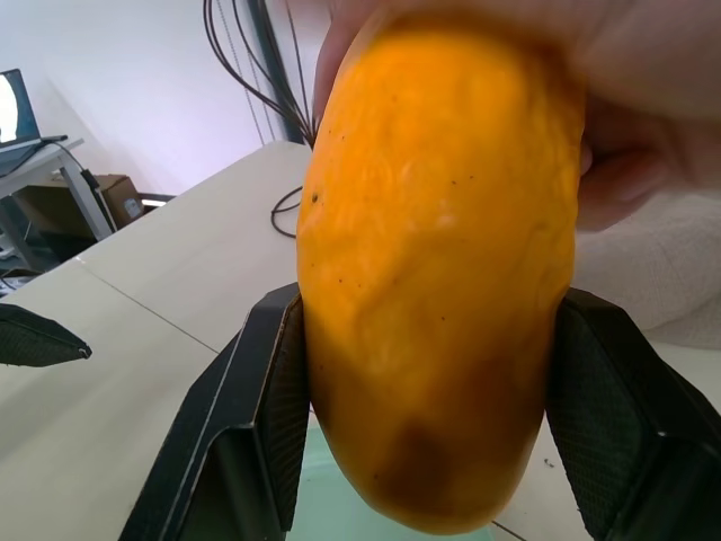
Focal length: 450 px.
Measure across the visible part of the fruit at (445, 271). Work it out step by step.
True size: about 4.6 cm
Endpoints: (298, 248), (566, 291)
Apparent size = sqrt((566 - 298)^2 + (291 - 248)^2) = 271 px
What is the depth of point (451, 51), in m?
0.07
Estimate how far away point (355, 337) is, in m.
0.07
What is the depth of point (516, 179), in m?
0.07
